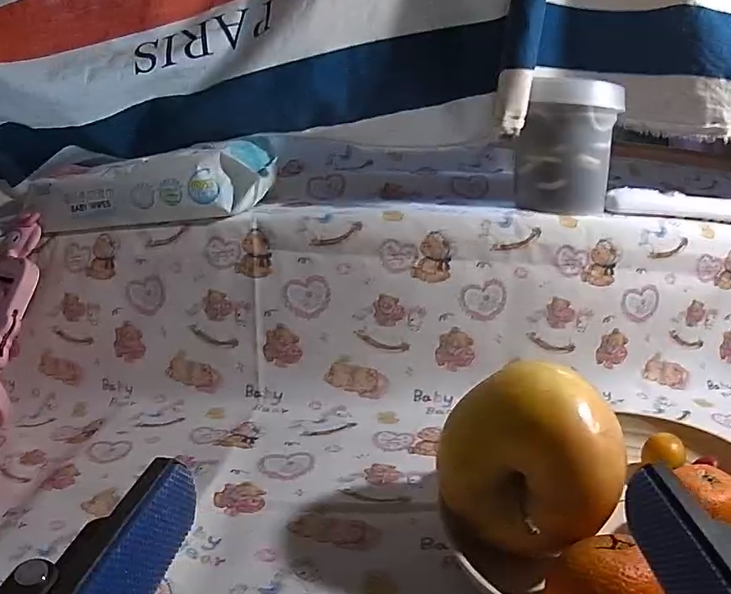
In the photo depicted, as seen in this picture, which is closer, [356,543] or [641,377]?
[356,543]

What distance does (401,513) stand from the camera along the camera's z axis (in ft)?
0.856

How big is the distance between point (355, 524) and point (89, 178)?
1.058 feet

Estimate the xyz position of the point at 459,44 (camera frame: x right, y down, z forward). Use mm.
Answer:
(74, -209, 383)

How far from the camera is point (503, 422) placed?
0.662 ft

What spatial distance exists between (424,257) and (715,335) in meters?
0.276

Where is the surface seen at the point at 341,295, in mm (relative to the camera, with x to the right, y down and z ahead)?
(-18, -1, 383)

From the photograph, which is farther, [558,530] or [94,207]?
[94,207]

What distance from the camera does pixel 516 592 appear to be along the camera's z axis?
19.2 cm

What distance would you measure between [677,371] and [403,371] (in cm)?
24.3

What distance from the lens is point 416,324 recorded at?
1.268 feet

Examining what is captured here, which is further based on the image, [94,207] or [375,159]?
[375,159]

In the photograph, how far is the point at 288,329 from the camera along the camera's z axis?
0.390 metres

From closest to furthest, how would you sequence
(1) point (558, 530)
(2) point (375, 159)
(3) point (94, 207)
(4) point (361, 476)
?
(1) point (558, 530)
(4) point (361, 476)
(3) point (94, 207)
(2) point (375, 159)

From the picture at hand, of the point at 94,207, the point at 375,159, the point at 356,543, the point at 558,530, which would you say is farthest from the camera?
the point at 375,159

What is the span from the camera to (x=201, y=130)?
396 mm

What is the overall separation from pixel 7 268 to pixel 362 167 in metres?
0.339

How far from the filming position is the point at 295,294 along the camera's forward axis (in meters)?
0.385

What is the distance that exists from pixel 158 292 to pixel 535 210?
307 mm

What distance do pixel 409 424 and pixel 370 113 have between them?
0.246m

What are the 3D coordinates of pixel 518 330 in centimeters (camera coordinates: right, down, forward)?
(11.8, 2.6, 38.4)

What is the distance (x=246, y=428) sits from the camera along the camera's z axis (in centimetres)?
35.5

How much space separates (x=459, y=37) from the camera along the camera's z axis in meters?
0.381
